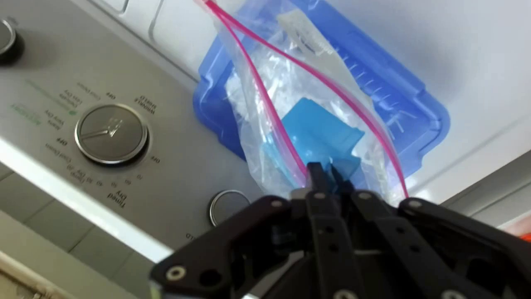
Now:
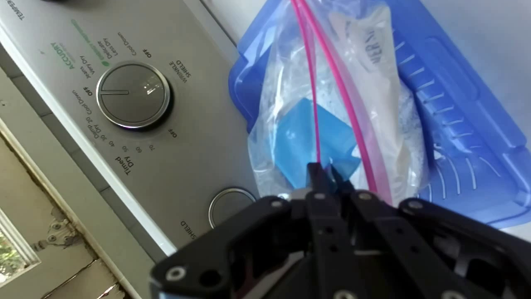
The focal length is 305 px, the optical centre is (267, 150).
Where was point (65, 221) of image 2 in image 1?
[36, 295]
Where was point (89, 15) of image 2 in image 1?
[43, 72]
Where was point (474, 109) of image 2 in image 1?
[389, 74]
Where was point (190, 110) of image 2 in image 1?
[165, 136]
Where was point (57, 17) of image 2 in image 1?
[10, 80]
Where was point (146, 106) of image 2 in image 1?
[127, 139]
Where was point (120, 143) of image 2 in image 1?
[108, 181]
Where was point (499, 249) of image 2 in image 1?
on the gripper
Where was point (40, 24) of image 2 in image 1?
out of view
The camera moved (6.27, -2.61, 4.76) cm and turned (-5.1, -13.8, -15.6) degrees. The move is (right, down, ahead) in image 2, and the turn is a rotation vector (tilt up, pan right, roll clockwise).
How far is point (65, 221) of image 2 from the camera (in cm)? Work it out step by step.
Same point in image 1: (36, 295)
Lens distortion: small
With the camera's turn undone = (36, 295) rotated by (5.1, 13.8, 15.6) degrees = (118, 199)
Shift in x = 118 - 65 = 53 px
Pixels from centre = 118 - 267 = -149 px
Depth = (focal length * move right - pixels from centre * move ahead) / shift = (305 * 6.27 - (-149) * 4.76) / 53 = (1912.35 - (-709.24)) / 53 = 2621.59 / 53 = 49.5 cm
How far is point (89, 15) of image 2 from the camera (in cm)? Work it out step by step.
Same point in image 1: (43, 72)
Lens distortion: small
With the camera's turn undone = (43, 72) rotated by (5.1, 13.8, 15.6) degrees = (163, 11)
Shift in x = 163 - 89 = 74 px
Pixels from centre = 163 - 267 = -104 px
Depth = (focal length * move right - pixels from centre * move ahead) / shift = (305 * 6.27 - (-104) * 4.76) / 74 = (1912.35 - (-495.04)) / 74 = 2407.39 / 74 = 32.5 cm
